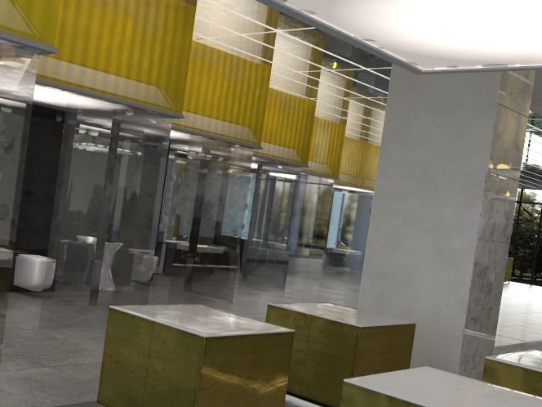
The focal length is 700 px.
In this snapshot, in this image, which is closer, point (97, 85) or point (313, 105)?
point (97, 85)

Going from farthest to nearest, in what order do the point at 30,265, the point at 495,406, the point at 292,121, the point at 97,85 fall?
the point at 292,121 → the point at 30,265 → the point at 97,85 → the point at 495,406

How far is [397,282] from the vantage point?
1222 cm

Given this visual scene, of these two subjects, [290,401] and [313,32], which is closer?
[290,401]

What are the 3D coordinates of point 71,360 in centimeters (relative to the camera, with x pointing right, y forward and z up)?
(-263, 918, -214)

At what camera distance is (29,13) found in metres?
7.33

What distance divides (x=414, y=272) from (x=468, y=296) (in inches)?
32.7

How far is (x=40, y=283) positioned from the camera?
13.4 metres

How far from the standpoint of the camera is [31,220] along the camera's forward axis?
1391 cm

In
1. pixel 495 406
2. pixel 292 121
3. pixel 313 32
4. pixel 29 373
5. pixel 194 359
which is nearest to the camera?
pixel 495 406

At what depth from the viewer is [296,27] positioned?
553 inches

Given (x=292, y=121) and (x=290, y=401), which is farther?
(x=292, y=121)

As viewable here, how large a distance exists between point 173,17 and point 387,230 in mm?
5070

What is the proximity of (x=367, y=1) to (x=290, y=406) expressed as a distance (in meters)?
5.16

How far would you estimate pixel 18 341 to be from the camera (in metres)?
9.62

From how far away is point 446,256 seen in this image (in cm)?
1186

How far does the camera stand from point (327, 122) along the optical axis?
26.7m

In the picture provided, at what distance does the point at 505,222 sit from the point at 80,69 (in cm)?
705

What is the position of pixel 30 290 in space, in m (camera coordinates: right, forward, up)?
(-4.94, 14.07, -1.86)

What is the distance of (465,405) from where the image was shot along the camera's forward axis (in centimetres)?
575

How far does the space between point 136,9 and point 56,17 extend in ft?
13.8

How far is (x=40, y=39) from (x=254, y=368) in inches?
166

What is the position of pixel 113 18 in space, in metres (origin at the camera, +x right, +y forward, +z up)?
(-2.49, 11.25, 3.04)
